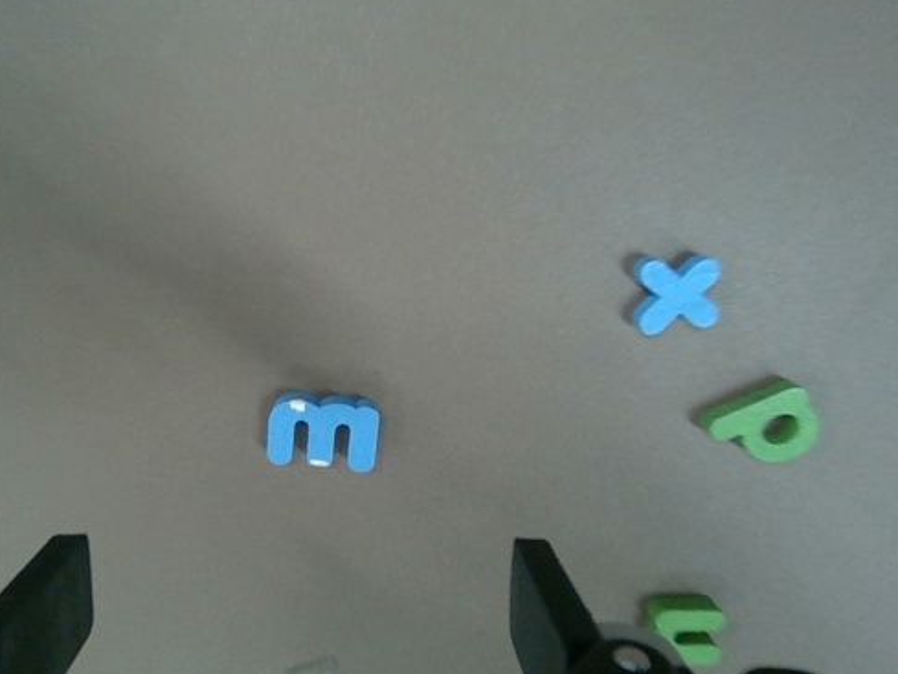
From the hand camera, give the blue cross-shaped letter's vertical offset from the gripper centerline.
2.5 inches up.
Determine the left-right offset of the blue cross-shaped letter from the fingertips.
4.5 inches to the right.
How much does the wrist need to advance for the fingertips to be even with the blue cross-shaped letter?
2.5 inches.
